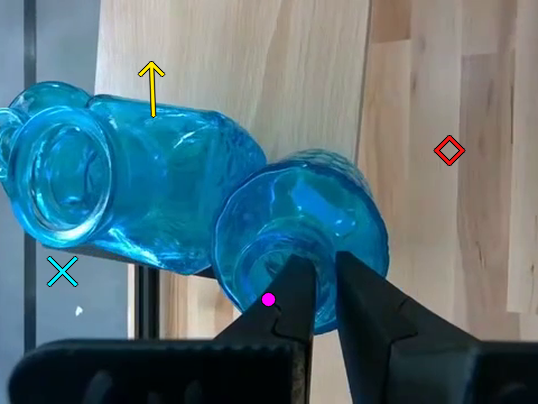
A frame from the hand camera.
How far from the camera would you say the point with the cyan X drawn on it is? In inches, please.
Approximately 64.8 inches.

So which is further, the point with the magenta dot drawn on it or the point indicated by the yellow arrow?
Farther: the point indicated by the yellow arrow

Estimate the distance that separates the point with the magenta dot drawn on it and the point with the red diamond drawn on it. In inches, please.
I get 12.0 inches.

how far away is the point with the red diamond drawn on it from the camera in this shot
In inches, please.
12.6 inches from the camera.

